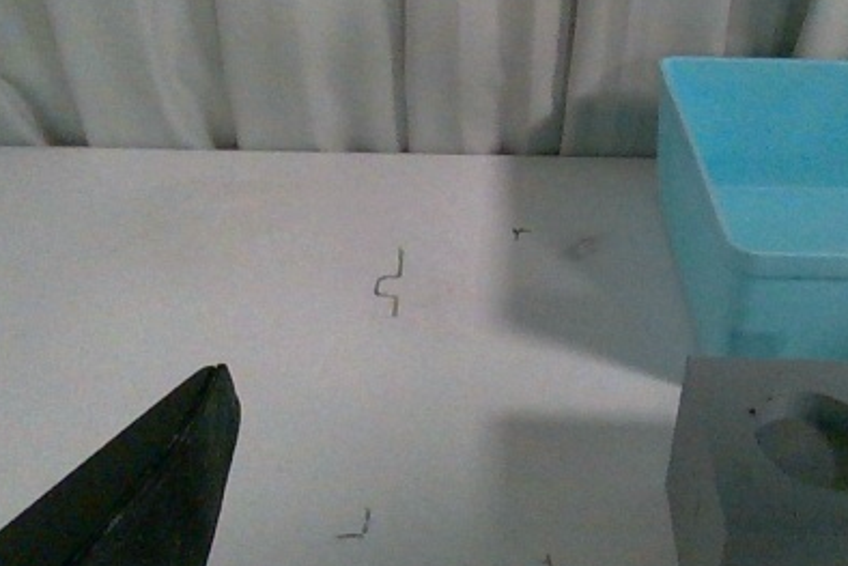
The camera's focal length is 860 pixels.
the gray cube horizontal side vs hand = right
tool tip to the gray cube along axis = 11 cm
